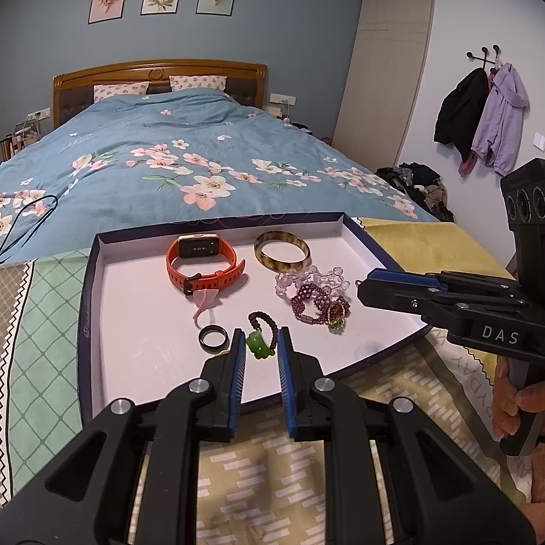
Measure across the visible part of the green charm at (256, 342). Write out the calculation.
Physical span: about 1.5 cm
Edges: (250, 333), (266, 357)
Apparent span = sqrt((266 - 250)^2 + (357 - 333)^2) = 29 px
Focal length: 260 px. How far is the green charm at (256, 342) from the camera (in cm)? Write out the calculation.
Depth = focal length * physical span / apparent span = 260 * 1.5 / 29 = 13.4 cm
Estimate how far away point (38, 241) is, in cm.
32.4
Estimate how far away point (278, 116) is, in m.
2.07
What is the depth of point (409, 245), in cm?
35.1
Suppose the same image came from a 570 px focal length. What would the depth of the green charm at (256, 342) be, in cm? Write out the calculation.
Depth = focal length * physical span / apparent span = 570 * 1.5 / 29 = 29.5 cm
